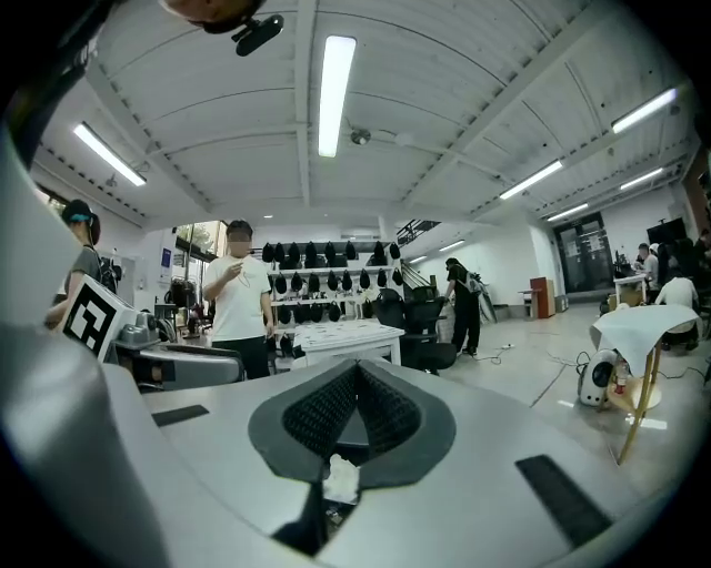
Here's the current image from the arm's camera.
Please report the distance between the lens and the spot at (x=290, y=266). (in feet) I'd say 7.6 feet.
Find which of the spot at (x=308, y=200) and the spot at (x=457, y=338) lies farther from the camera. I think the spot at (x=308, y=200).
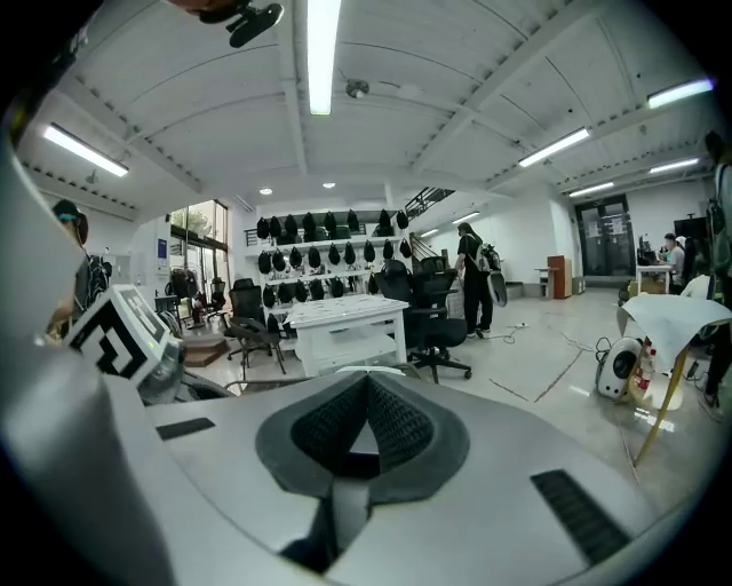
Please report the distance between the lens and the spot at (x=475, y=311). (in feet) I'd say 7.0 feet.
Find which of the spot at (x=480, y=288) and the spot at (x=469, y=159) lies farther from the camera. I think the spot at (x=469, y=159).
